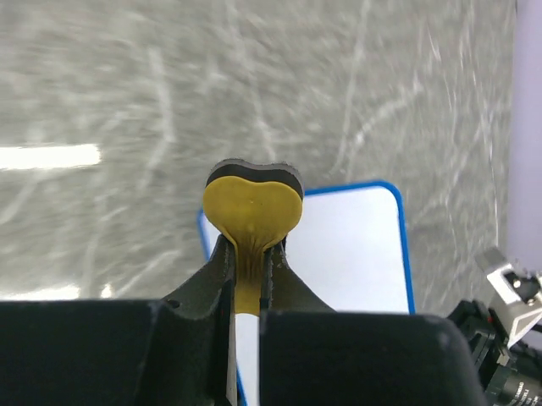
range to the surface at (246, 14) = 15.3in
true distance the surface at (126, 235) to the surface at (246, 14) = 11.4in
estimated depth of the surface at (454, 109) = 21.8in
